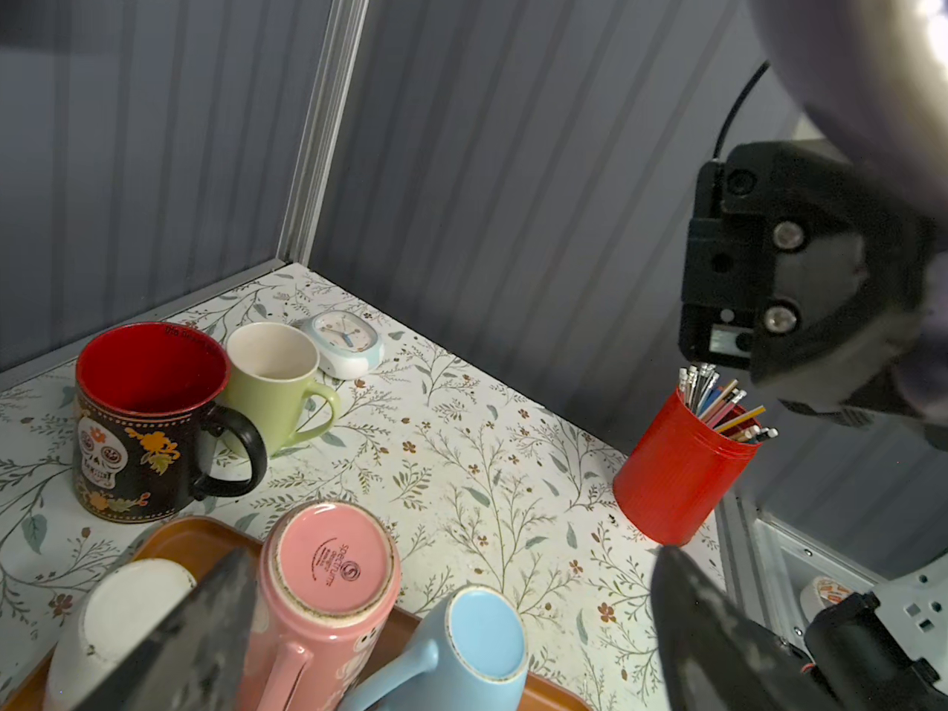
Query: Tell me if the fingertips are on the left or right side of the light green mug at (x=274, y=384) as seen in the image.
Result: right
Query: From the camera's view, does the light green mug at (x=274, y=384) sit to the right or to the left of the light blue mug at (x=453, y=684)?
Result: left
Query: To move away from the light blue mug at (x=453, y=684), should the gripper go up or down in the image?
Result: up
Query: i need to know: does the light blue mug at (x=453, y=684) go farther from the camera or closer to the camera when it's moved to the light green mug at (x=274, y=384)?
Result: farther
Query: relative to the light green mug at (x=274, y=384), is the light blue mug at (x=453, y=684) down or up in the photo
Result: down
